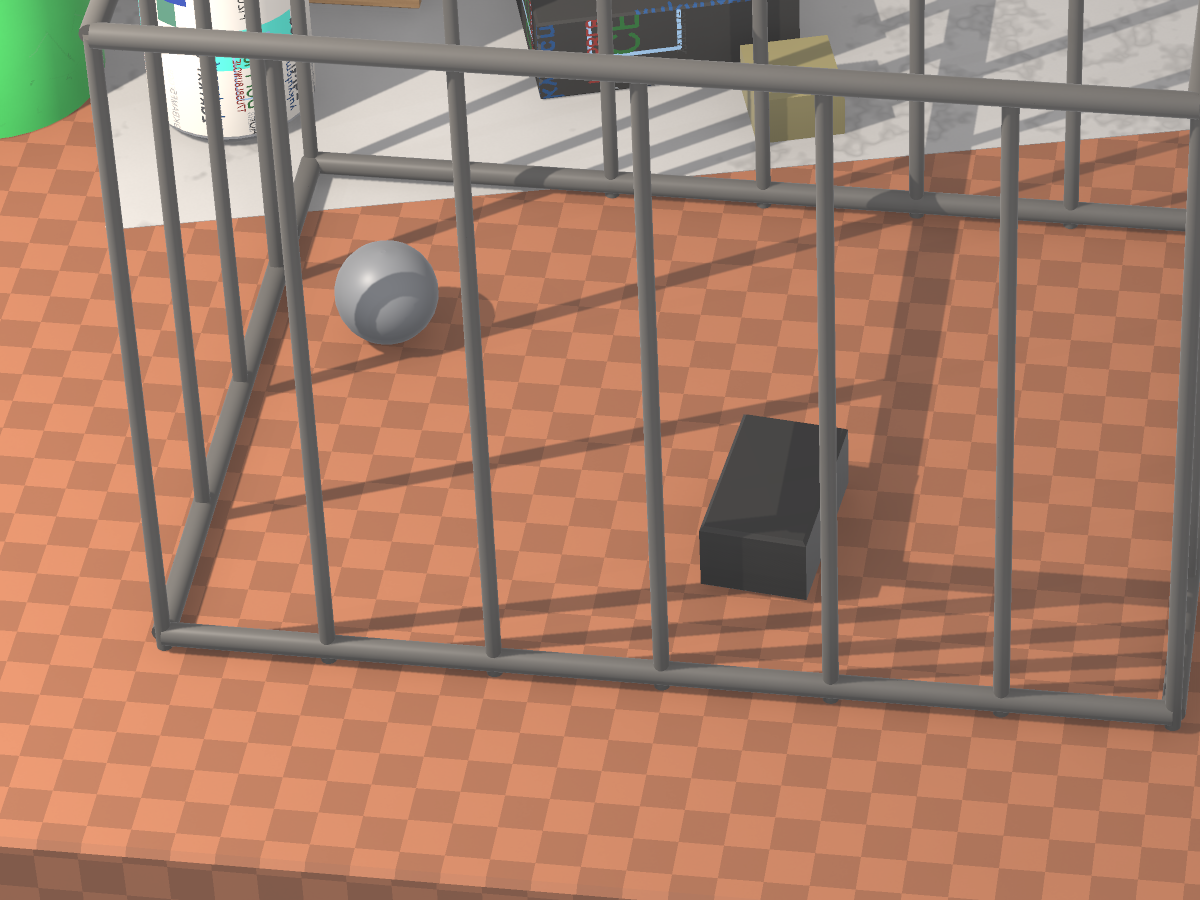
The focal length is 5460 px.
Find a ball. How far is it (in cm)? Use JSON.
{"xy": [386, 292], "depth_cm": 162.0}
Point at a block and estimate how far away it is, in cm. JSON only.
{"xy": [768, 509], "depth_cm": 154.5}
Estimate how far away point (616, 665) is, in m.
1.520
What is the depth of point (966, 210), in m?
1.672
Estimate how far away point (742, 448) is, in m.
1.565
